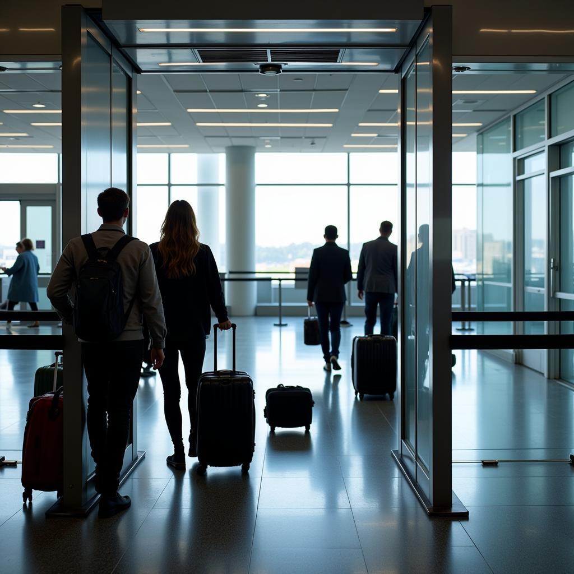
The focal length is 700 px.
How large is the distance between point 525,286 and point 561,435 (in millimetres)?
4154

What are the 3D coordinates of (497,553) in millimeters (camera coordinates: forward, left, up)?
(3336, -1010, -1279)

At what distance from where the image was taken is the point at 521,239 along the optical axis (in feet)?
31.7

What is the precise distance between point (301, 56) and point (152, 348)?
2.18 meters

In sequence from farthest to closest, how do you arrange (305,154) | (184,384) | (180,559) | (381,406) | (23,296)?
(305,154), (23,296), (184,384), (381,406), (180,559)

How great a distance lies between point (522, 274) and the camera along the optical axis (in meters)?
9.60

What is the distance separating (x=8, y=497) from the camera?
4.16m

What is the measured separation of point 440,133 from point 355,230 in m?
14.1

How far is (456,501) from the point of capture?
13.0 feet

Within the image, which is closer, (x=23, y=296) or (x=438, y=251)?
(x=438, y=251)

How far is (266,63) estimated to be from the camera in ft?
15.4

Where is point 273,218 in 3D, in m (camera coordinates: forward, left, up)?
(17.80, 0.35, 1.76)

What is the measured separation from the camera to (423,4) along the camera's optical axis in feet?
12.9

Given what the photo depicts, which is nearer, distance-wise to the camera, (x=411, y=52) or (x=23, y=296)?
(x=411, y=52)

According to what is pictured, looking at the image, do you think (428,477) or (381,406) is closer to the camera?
(428,477)

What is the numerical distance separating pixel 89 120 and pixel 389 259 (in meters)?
4.98

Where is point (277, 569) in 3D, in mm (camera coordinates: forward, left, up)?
(3170, 42, -1287)

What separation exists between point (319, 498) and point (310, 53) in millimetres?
2812

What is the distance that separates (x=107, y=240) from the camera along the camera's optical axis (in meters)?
3.81

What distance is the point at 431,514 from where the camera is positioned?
12.5 feet

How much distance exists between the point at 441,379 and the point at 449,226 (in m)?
0.85

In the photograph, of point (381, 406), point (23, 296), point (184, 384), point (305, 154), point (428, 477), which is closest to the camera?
point (428, 477)

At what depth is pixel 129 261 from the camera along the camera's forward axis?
12.4 feet
